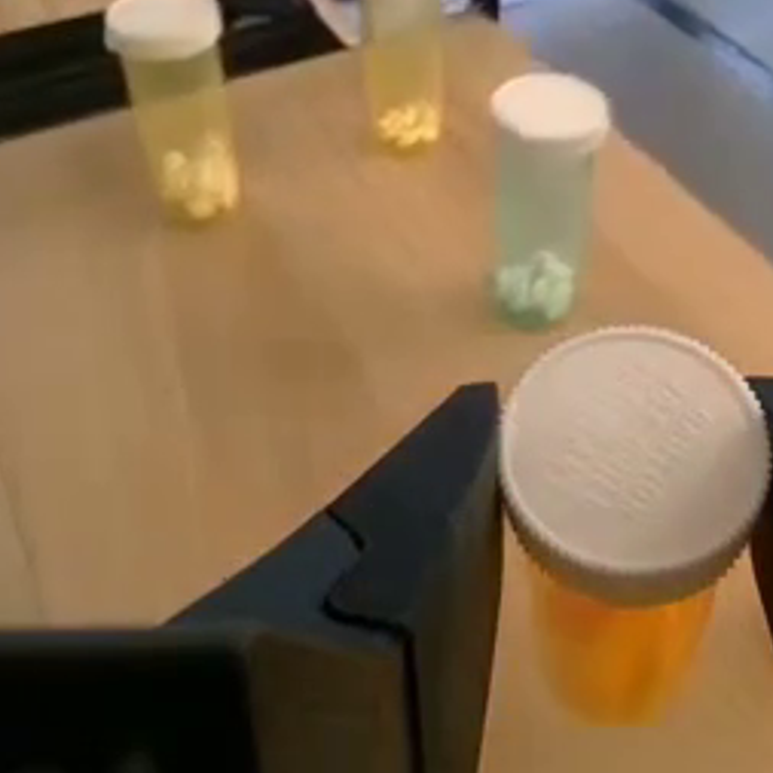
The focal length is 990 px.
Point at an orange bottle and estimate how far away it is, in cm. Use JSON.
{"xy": [618, 520], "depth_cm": 8.9}
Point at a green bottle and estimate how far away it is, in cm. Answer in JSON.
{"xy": [539, 197], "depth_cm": 23.1}
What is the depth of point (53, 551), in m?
0.203
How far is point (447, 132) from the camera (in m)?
0.319
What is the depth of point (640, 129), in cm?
205.5
